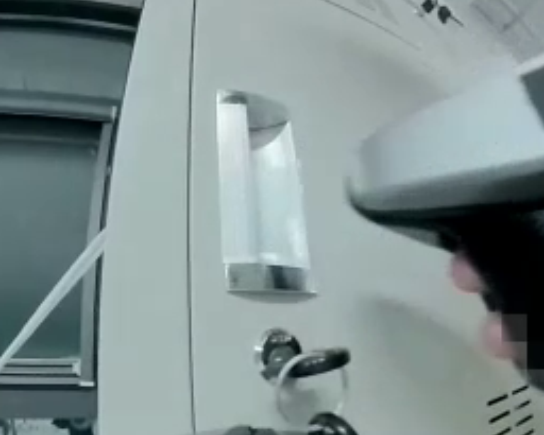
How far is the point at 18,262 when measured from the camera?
760mm

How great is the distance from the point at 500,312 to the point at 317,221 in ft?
0.287

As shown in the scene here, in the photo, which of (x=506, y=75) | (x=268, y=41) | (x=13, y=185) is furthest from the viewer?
(x=13, y=185)

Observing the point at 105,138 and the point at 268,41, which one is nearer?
the point at 268,41

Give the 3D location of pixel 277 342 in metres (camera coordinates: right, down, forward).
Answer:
(0.003, 0.049, 0.119)

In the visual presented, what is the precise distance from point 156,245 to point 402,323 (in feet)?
0.411

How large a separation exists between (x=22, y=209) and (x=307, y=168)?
999mm

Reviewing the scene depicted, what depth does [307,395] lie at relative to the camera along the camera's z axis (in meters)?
0.115

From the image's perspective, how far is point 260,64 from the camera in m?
0.194

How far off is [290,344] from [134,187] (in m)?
0.088

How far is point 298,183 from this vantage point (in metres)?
0.161

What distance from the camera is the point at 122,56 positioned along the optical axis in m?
1.291

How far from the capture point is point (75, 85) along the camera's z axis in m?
1.141

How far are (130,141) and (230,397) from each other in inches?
4.41

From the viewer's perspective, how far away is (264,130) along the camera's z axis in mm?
169

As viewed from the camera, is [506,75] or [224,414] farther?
[224,414]

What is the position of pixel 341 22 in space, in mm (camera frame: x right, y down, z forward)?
(65, -183, 283)

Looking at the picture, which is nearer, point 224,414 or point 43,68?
point 224,414

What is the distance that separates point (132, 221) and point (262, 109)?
0.320ft

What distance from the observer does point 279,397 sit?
0.111 meters

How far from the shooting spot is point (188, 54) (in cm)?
17.1

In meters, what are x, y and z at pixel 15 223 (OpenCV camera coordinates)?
(-0.755, -0.008, 0.790)

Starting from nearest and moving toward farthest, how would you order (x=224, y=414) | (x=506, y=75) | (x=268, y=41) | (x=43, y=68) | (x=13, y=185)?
(x=506, y=75)
(x=224, y=414)
(x=268, y=41)
(x=13, y=185)
(x=43, y=68)
